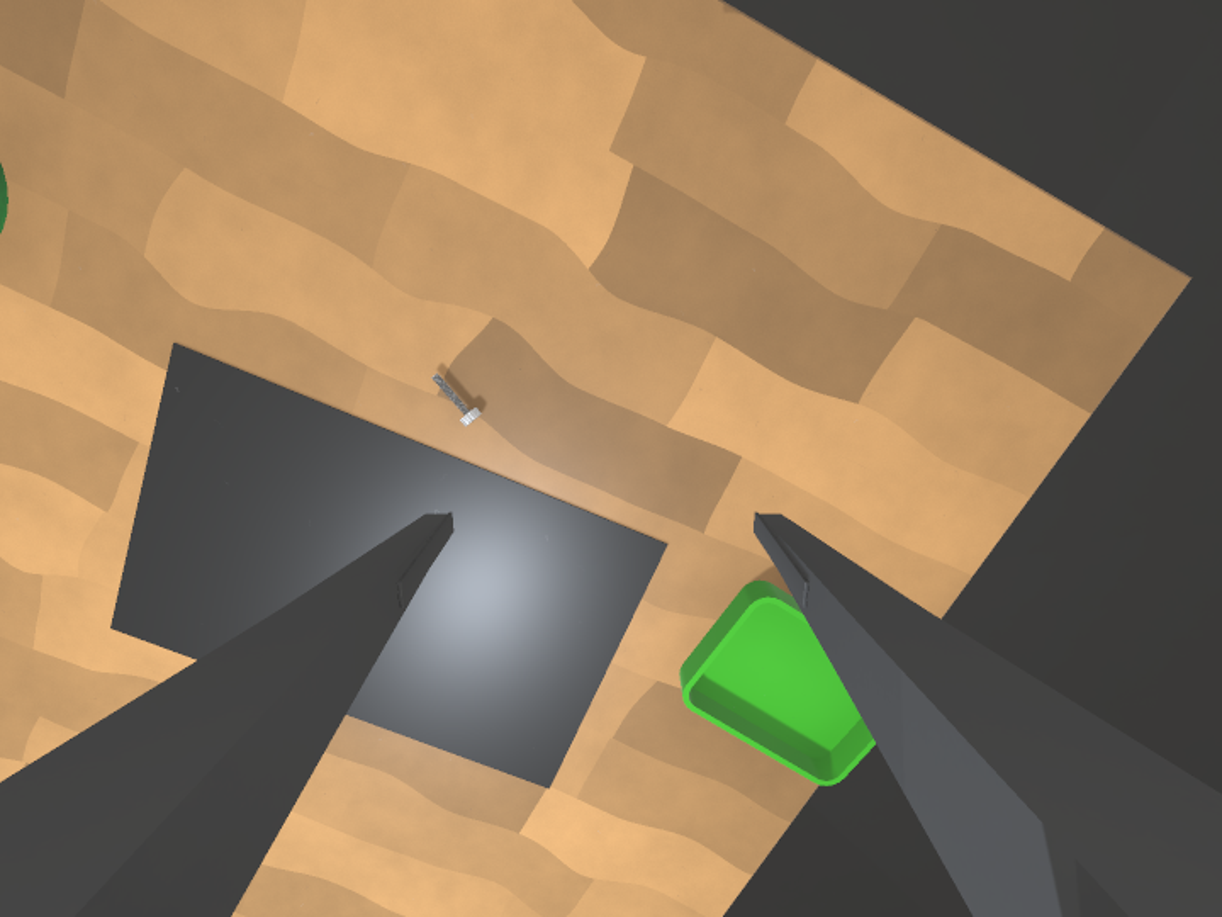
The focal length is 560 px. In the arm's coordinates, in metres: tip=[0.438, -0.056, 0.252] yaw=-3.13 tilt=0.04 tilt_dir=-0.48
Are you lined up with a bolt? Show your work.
Bolt: pixel (457, 401)
Going straight down, the gripper lands at: (615, 408)
Error right in the image ≈ -0.091 m
Error up in the image ≈ 0.004 m
Image right, in the arm's axes = (cos(yaw), sin(yaw)) = (cos(-3.13), sin(-3.13)) = (-1.000, -0.012)
Image up, in the arm's axes = (-sin(yaw), cos(yaw)) = (0.012, -1.000)
Move = error right × image right + error up × image up = -0.091 × (-1.000, -0.012) + 0.004 × (0.012, -1.000) = (0.091, -0.003) m
New position = tip + move = (0.438, -0.056) + (0.091, -0.003) = (0.529, -0.059) m
Distance to move = √(0.091² + (-0.003)²) = 0.091 m
Lined up (within 0.02 m)? 0.091 ≥ 0.02, so no
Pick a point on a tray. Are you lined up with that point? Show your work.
Tray: pixel (776, 686)
Going straight down, the gripper lands at: (615, 408)
Error right in the image ≈ 0.107 m
Error up in the image ≈ -0.182 m
Image right, in the arm's axes = (cos(yaw), sin(yaw)) = (cos(-3.13), sin(-3.13)) = (-1.000, -0.012)
Image up, in the arm's axes = (-sin(yaw), cos(yaw)) = (0.012, -1.000)
Move = error right × image right + error up × image up = 0.107 × (-1.000, -0.012) + (-0.182) × (0.012, -1.000) = (-0.109, 0.181) m
New position = tip + move = (0.438, -0.056) + (-0.109, 0.181) = (0.329, 0.125) m
Distance to move = √((-0.109)² + 0.181²) = 0.211 m
Lined up (within 0.02 m)? 0.211 ≥ 0.02, so no
